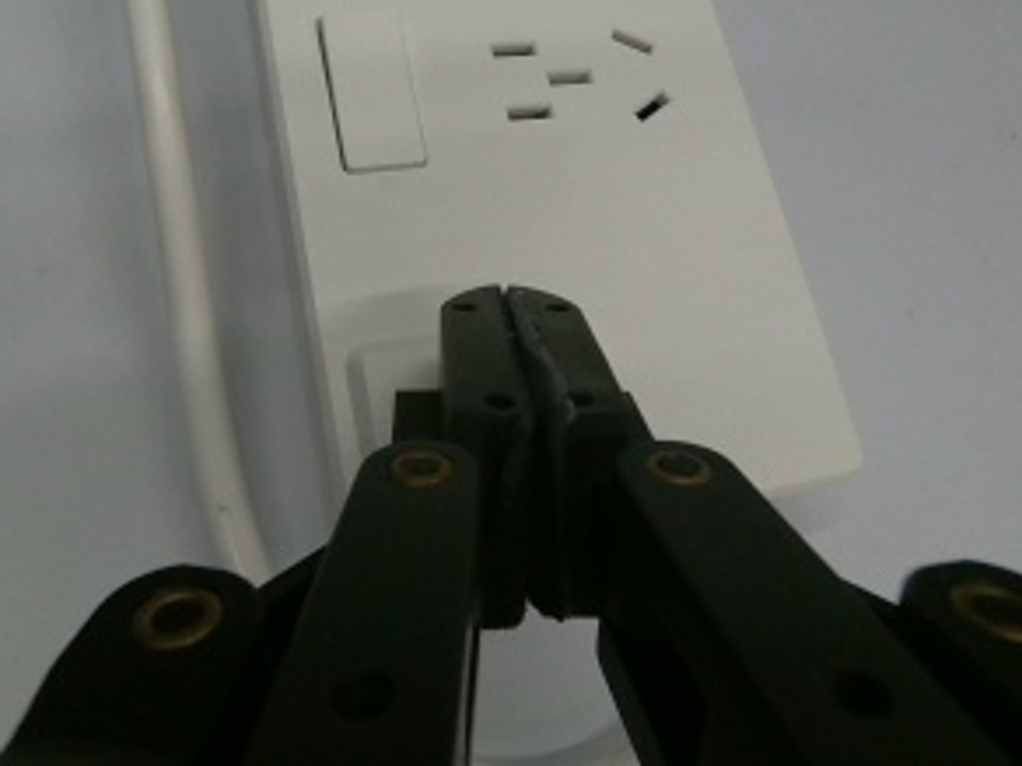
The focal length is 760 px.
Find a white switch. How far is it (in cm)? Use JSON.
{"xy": [365, 61], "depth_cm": 12.7}
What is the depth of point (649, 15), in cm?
14.1
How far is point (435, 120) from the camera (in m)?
0.127
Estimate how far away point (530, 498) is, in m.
0.082
